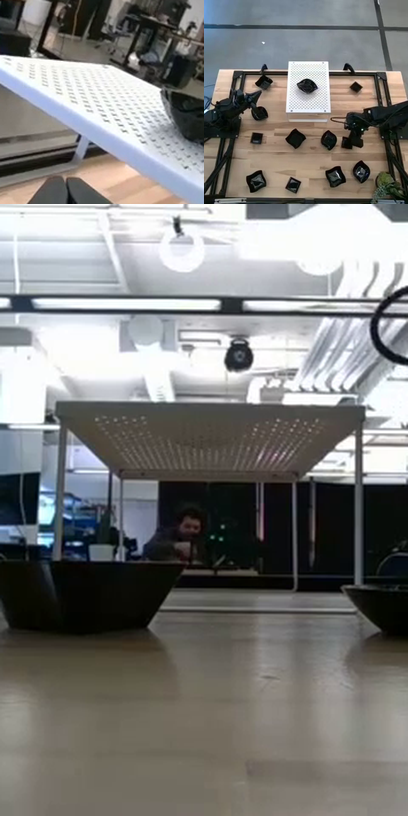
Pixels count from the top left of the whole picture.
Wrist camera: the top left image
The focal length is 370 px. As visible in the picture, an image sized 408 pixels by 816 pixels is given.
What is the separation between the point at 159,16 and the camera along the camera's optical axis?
13.456ft

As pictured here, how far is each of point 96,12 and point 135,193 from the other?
11.821 feet

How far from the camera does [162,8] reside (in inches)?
160.78

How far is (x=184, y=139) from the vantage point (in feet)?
1.007

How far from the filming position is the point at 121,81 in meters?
0.427

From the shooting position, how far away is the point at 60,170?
1.755 feet

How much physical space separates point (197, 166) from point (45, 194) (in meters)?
0.188

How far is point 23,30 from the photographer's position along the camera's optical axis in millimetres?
3872

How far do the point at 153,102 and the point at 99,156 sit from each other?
0.862 ft

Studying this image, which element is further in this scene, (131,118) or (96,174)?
(96,174)

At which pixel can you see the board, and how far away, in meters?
[184,141], 0.303 meters

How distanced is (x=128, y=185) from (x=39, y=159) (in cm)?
14.3

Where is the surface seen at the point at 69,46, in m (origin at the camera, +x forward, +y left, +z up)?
(3.936, 0.354, 0.576)

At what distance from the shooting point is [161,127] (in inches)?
12.39

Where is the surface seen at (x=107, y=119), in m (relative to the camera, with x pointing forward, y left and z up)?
(0.284, -0.003, -0.014)

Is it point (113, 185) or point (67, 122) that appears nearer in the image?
point (67, 122)

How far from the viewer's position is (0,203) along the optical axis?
40.8cm
